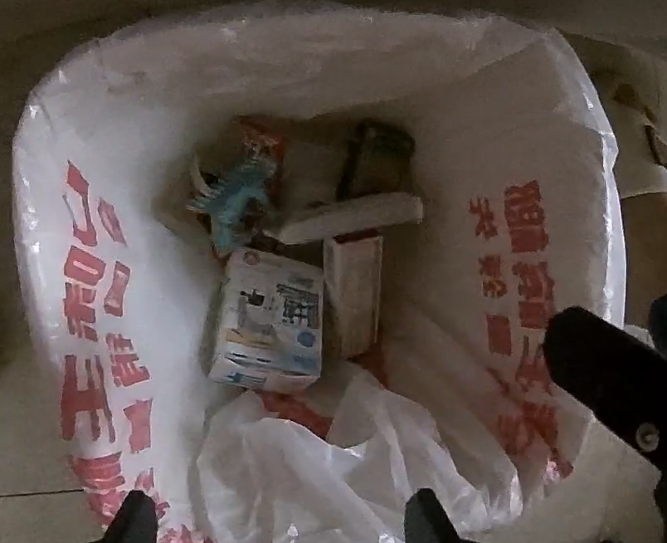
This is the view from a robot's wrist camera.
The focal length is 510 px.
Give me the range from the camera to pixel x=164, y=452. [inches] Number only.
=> 9.1
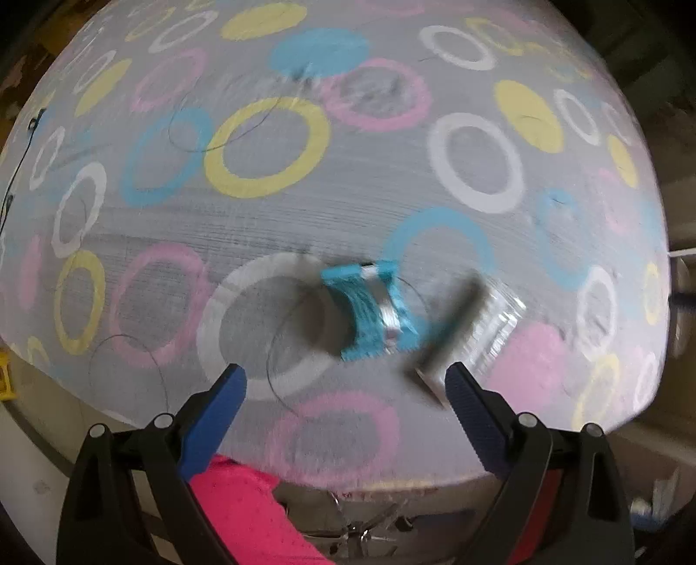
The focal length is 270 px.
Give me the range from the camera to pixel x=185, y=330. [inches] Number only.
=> 6.8
